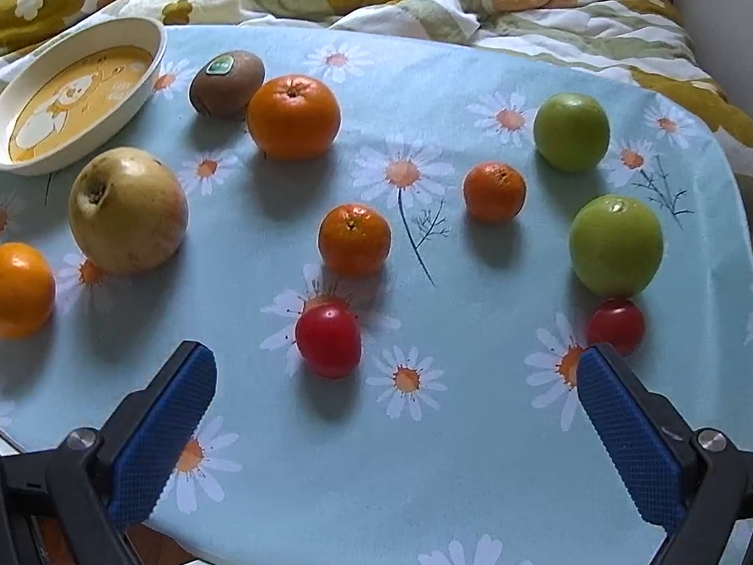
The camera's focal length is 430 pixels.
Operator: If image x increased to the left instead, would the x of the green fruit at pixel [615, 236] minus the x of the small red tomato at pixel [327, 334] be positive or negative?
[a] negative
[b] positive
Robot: [a] negative
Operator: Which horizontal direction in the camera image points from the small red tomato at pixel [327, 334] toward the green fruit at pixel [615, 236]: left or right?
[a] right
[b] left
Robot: [a] right
